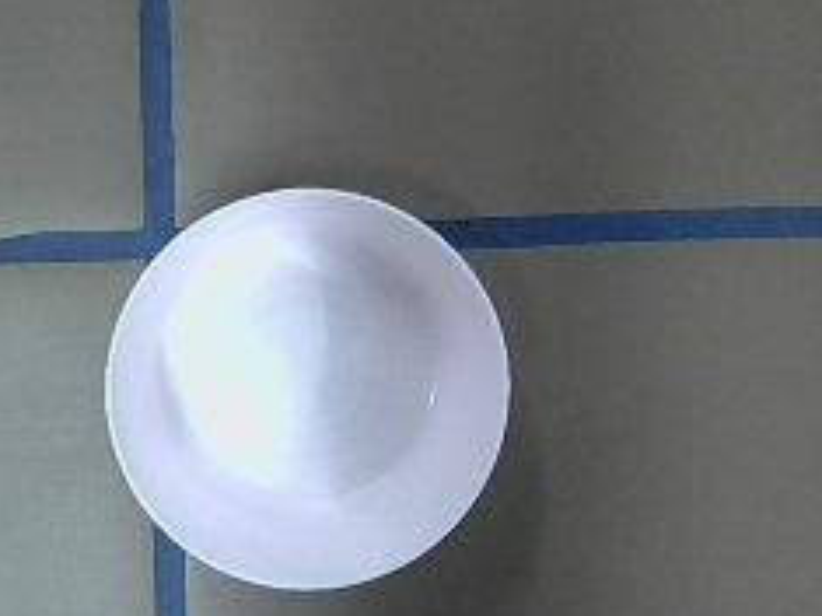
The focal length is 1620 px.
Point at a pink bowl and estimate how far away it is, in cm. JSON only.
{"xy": [309, 390], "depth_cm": 51.7}
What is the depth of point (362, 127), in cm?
51.7
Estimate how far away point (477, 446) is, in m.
0.485
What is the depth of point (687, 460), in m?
0.523
